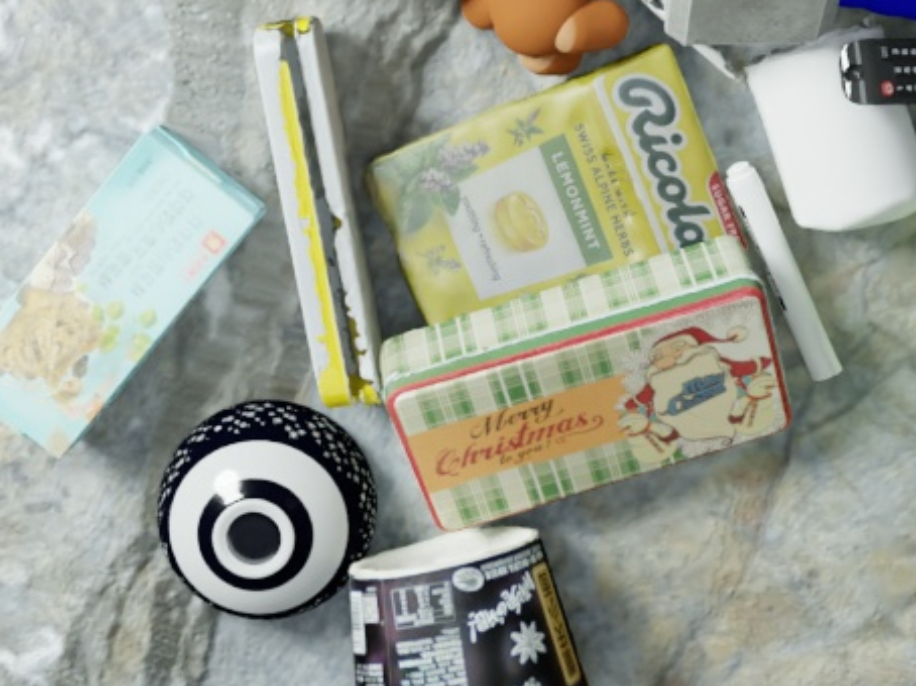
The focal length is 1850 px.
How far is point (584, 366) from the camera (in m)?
0.955
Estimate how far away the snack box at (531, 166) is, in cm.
99.2
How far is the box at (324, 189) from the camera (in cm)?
98.0
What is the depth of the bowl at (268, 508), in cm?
99.9
